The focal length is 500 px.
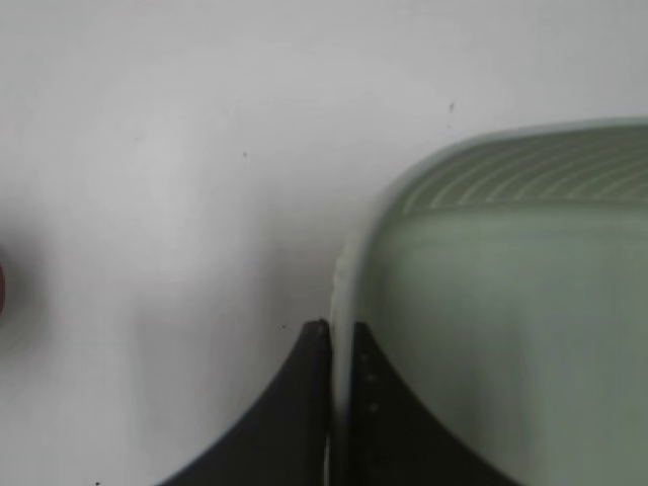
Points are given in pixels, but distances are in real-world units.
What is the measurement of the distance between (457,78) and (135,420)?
210 millimetres

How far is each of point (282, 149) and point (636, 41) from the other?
0.182 m

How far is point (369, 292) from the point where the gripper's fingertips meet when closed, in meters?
0.059

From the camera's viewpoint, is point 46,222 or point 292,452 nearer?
point 292,452

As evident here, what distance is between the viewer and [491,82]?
0.234m

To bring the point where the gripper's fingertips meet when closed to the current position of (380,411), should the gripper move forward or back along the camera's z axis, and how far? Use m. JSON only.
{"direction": "back", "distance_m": 0.040}

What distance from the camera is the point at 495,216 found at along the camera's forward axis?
0.188 metres

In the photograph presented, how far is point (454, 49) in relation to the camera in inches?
9.15

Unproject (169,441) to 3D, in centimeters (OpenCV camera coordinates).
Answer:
(-6.8, 9.5, 22.0)

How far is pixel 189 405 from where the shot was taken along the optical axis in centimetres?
22.1

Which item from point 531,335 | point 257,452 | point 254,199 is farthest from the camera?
point 254,199

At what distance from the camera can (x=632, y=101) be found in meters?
0.247

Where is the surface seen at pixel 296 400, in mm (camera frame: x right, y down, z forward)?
(-5, 29, 83)

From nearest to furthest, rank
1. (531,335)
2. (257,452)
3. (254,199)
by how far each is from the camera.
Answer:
(257,452), (531,335), (254,199)

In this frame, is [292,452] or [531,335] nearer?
[292,452]

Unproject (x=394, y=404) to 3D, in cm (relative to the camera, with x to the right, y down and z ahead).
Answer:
(1.2, 2.9, 8.3)

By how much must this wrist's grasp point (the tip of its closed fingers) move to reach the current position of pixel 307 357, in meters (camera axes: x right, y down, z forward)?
(-0.006, -0.006, -0.022)

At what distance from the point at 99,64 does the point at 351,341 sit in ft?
0.556

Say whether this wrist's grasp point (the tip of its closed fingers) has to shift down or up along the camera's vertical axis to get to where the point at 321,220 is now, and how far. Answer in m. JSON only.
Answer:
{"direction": "up", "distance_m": 0.035}

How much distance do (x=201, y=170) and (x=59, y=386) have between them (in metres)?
0.108

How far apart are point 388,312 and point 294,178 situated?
0.259ft

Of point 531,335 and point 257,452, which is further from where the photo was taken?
point 531,335

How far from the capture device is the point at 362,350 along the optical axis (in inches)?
3.97

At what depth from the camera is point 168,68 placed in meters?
0.213

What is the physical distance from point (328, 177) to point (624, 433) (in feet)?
0.504

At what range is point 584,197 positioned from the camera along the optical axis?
0.631ft

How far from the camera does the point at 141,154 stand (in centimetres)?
21.3
